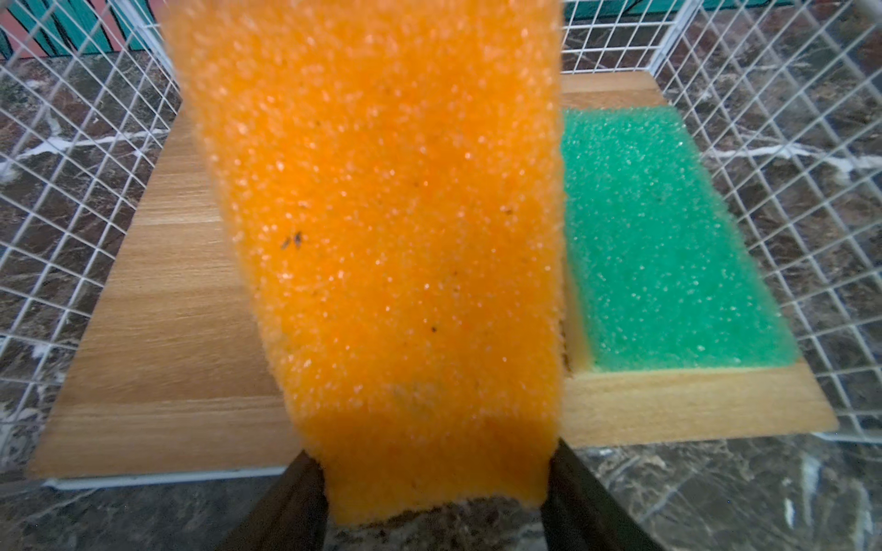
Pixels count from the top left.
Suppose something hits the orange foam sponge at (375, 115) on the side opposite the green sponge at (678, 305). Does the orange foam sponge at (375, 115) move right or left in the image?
Right
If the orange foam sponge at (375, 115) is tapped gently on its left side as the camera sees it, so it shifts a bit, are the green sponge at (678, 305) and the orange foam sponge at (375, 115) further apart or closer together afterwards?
Closer together
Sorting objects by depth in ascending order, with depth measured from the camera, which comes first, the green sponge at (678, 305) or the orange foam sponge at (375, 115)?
The orange foam sponge
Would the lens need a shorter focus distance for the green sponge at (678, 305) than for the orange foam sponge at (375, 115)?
No
